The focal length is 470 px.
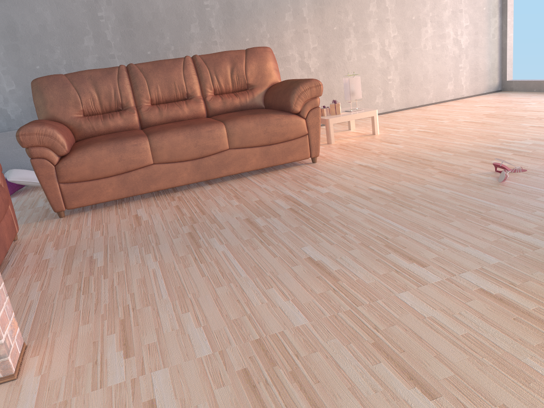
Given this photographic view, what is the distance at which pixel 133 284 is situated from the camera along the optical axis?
2.04 m

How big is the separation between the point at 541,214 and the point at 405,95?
13.1 ft

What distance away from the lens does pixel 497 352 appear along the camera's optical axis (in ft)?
4.22

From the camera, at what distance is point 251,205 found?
2.91 m

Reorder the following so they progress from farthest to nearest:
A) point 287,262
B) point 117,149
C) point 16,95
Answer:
point 16,95
point 117,149
point 287,262

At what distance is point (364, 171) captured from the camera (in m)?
3.33

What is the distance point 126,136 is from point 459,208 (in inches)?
90.7

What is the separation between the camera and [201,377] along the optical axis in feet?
4.47

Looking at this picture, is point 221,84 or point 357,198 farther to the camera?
point 221,84

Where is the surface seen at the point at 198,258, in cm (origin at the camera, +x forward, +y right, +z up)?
(221, -35, -26)

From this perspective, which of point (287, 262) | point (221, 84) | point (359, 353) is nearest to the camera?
point (359, 353)

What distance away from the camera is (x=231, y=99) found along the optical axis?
158 inches

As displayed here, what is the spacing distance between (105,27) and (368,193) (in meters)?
3.28

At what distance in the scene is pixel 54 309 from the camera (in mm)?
1914

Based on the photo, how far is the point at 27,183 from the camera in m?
4.21

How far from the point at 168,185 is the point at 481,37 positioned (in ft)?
15.6

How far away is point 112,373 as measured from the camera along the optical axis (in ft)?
4.72

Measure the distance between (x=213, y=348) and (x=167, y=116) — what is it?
2.72m

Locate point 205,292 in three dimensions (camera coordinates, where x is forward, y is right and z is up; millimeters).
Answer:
(1873, -263, -352)

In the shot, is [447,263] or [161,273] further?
[161,273]

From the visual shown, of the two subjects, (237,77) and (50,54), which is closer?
(237,77)

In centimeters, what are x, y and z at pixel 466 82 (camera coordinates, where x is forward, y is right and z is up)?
(612, 253, 158)

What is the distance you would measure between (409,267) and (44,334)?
140 cm
